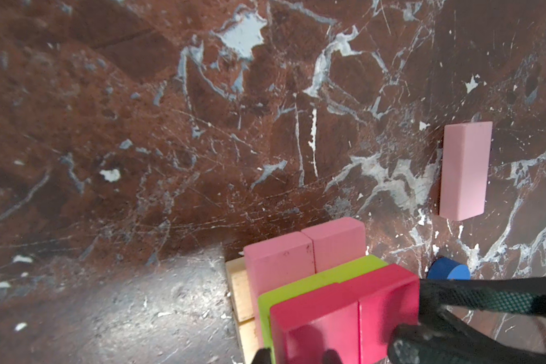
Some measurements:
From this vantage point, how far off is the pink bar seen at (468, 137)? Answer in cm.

17.7 centimeters

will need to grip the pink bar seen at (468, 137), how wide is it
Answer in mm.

32 millimeters

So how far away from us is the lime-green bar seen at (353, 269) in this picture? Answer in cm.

12.4 centimeters

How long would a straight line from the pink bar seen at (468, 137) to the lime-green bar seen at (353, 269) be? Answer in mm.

120 millimeters

